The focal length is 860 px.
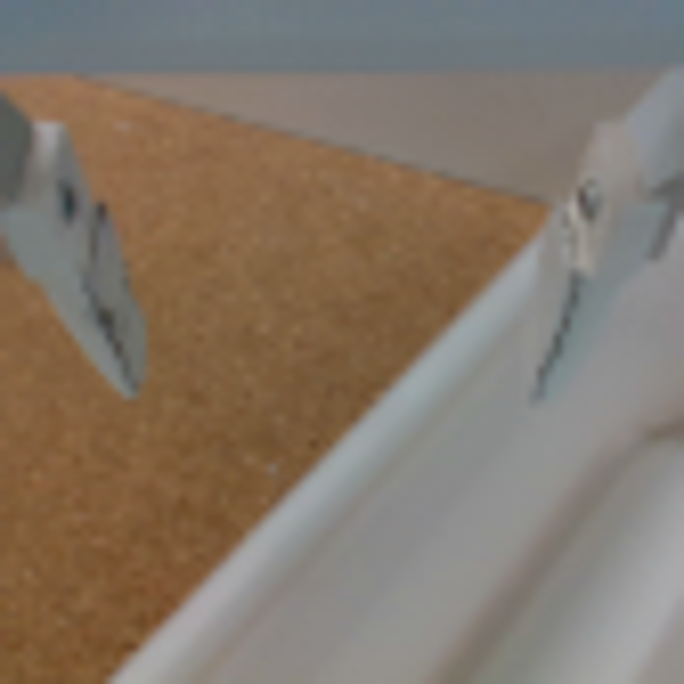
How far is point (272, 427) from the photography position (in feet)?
1.258

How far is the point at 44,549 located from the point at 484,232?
0.260 m

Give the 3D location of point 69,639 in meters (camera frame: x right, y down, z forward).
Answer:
(-0.106, 0.113, 0.328)

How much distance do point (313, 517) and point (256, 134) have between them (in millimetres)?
386

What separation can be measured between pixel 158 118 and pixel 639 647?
471mm

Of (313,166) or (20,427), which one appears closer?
(20,427)

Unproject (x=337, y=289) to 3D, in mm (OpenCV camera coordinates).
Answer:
(-6, -28, 442)

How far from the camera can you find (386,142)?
1.695 feet

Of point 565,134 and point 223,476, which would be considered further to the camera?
point 565,134

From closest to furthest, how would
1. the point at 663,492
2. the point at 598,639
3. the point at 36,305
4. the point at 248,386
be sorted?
the point at 598,639 → the point at 663,492 → the point at 248,386 → the point at 36,305

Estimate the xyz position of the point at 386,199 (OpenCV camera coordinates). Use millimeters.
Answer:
(21, -82, 487)

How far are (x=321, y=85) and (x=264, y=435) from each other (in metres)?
0.256

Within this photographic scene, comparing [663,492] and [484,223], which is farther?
[484,223]

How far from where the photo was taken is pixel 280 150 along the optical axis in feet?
1.790

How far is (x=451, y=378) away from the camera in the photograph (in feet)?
0.837

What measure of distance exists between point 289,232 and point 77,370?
0.138 meters

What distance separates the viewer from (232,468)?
1.218 ft

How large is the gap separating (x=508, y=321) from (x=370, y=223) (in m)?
0.220

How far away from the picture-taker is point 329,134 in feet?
1.776

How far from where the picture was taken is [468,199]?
18.59 inches

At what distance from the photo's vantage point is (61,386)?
429 mm

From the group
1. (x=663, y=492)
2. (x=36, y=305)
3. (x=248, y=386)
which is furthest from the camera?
(x=36, y=305)

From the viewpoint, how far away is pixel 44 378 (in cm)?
43.5
